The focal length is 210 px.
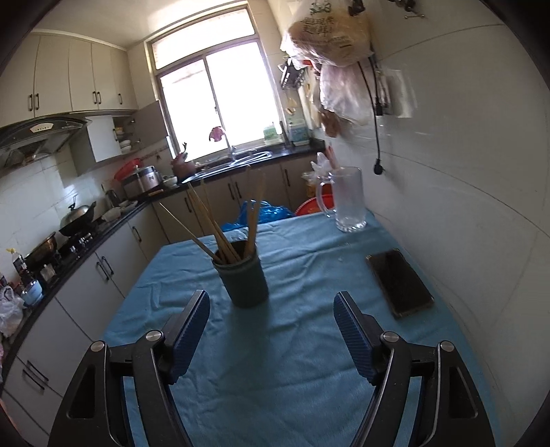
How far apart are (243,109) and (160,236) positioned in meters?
1.42

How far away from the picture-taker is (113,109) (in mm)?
1227

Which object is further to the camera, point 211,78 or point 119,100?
point 211,78

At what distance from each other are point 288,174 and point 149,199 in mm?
1142

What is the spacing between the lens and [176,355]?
2.67 inches

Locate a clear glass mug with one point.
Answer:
(347, 202)

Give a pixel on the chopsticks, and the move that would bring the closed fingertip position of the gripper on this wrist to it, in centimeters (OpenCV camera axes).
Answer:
(222,242), offset (-8.9, -2.8, 24.7)

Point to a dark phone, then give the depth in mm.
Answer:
(398, 281), 323 mm

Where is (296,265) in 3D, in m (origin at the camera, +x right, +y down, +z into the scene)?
(0.055, 0.060, 0.454)

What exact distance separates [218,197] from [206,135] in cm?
85.2

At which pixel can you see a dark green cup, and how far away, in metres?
(244, 279), 0.346 metres

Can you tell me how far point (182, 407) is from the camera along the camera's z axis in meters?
0.21

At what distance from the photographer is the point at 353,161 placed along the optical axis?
0.92 m

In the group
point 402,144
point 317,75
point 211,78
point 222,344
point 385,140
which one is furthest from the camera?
point 211,78

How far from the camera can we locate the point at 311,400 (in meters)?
0.20

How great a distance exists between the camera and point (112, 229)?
1.09 m

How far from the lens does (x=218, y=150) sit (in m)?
1.98

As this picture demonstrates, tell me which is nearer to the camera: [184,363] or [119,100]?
[184,363]

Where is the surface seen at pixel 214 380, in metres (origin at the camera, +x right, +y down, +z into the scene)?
(-0.084, 0.211, 0.252)

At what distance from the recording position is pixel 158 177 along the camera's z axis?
170.3 cm

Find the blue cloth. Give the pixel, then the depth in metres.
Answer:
[275,361], 0.269 metres

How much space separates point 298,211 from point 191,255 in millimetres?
589
